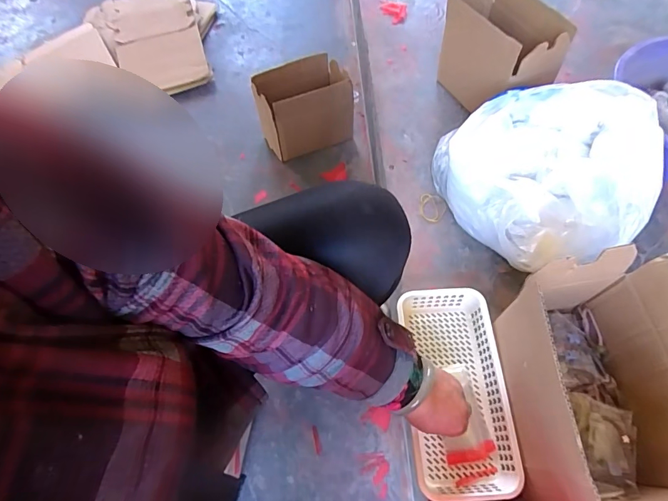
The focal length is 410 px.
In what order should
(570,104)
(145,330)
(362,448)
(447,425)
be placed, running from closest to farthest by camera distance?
(145,330) → (447,425) → (570,104) → (362,448)

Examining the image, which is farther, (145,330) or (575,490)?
(575,490)

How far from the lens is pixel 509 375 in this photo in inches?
20.15

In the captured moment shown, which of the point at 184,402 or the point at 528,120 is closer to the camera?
the point at 184,402

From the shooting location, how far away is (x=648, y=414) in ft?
1.54

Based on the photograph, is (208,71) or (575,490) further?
(208,71)

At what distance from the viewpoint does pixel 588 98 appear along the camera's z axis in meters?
0.59

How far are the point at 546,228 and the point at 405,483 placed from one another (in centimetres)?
48.4

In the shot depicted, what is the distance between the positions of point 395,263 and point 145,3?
1.44 m

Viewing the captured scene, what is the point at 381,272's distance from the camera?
0.43 meters

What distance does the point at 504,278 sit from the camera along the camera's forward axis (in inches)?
25.53

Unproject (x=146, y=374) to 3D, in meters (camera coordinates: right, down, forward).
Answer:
(-0.108, 0.071, 0.236)

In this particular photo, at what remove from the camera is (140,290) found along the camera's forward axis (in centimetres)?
23.0

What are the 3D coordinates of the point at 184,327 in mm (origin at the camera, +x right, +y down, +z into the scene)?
(-99, 51, 274)

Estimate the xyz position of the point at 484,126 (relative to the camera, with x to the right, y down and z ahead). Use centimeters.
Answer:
(23.7, -19.4, 63.1)

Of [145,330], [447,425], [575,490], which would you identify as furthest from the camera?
[447,425]

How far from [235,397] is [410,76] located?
734 mm

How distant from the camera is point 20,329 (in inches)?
6.93

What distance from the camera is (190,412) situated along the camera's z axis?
0.27 metres

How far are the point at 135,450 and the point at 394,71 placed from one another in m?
0.87

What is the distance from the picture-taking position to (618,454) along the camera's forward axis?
18.13 inches

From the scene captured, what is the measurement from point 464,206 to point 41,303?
1.826 ft

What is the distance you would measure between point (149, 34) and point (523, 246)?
4.210 feet
